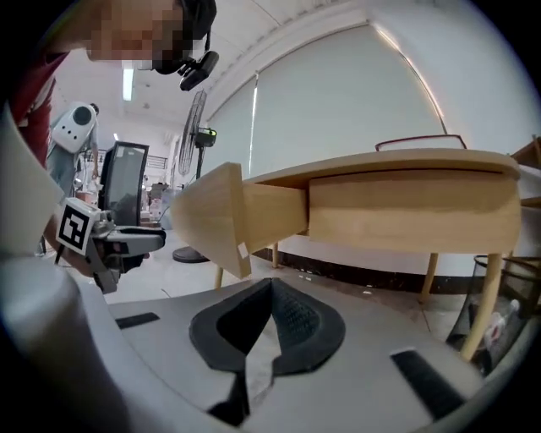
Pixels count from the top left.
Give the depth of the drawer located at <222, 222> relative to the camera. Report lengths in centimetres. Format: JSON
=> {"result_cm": 13.0}
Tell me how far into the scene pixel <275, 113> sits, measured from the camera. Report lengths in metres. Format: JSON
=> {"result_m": 1.147}
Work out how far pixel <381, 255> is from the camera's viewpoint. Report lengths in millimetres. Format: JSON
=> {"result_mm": 484}
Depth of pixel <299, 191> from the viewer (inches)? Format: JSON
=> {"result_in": 9.0}
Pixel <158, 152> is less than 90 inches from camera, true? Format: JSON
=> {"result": false}
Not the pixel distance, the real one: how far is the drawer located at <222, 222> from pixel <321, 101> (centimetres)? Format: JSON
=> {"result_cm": 129.5}
